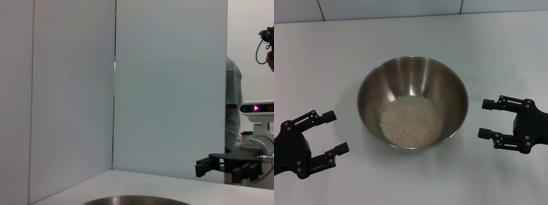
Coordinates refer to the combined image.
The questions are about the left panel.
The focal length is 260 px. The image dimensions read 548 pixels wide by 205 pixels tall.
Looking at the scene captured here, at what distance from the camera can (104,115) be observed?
0.937 m

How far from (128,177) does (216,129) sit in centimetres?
33.3

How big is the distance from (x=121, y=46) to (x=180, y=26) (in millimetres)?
236

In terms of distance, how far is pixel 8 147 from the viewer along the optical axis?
0.569 metres

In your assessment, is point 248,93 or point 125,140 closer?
point 125,140

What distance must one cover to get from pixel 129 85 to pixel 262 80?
1.613 m

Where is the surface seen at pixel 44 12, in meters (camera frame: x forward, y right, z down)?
(0.671, -0.228, -0.233)

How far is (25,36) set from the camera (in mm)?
613

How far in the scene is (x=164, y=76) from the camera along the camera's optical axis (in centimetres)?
93.1

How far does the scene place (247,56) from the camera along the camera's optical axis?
2.206 meters

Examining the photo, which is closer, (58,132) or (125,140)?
(58,132)

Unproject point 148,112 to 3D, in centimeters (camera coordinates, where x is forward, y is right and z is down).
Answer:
(94.7, 5.2, 3.3)

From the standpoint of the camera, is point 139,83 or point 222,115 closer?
point 222,115

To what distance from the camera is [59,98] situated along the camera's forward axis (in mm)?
718

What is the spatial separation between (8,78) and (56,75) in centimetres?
15.6

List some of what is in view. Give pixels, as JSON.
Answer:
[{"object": "person", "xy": [233, 107]}]

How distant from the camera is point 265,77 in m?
2.168

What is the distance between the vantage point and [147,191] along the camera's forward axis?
0.734 metres
